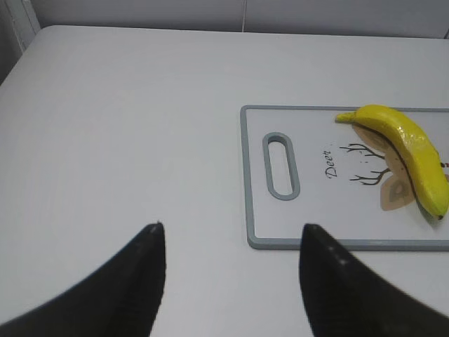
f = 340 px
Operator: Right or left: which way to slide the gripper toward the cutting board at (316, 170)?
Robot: right
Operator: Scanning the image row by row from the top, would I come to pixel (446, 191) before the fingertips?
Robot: yes
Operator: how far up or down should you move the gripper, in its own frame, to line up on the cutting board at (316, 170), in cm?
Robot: 9.7 down
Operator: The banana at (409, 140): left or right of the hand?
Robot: right
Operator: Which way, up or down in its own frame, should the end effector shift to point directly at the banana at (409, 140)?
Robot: down
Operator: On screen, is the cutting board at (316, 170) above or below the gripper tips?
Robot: above
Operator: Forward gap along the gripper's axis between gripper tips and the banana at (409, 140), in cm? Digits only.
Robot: 32.0
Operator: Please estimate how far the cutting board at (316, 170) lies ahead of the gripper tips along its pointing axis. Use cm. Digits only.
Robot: 30.8
